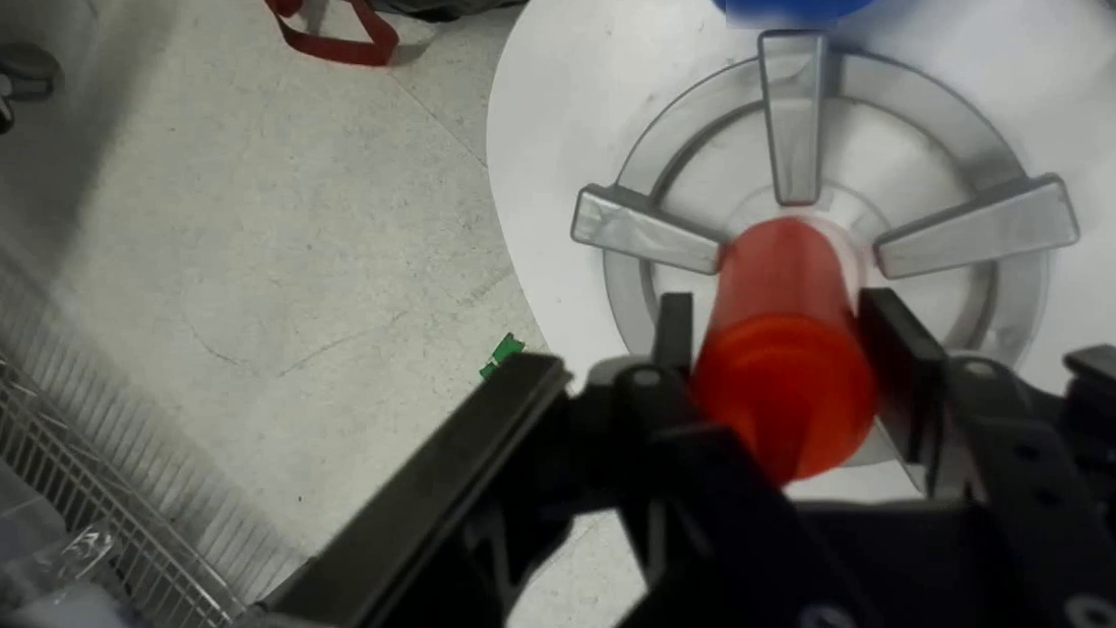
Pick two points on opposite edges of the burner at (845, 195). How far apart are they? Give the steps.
Actual size ≈ 13.2 cm
Edge pixels: (587, 187), (1069, 203)
Size in the image = √((1069 − 587)² + (203 − 187)²) = 482 px
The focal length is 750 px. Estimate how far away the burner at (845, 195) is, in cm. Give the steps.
Depth = focal length × actual size ÷ size in the image = 750 × 13.2 ÷ 482 = 20.5 cm
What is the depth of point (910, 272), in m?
0.202
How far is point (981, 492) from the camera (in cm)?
8.9
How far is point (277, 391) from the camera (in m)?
0.976
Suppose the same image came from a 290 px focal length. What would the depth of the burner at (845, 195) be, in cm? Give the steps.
Depth = focal length × actual size ÷ size in the image = 290 × 13.2 ÷ 482 = 7.9 cm
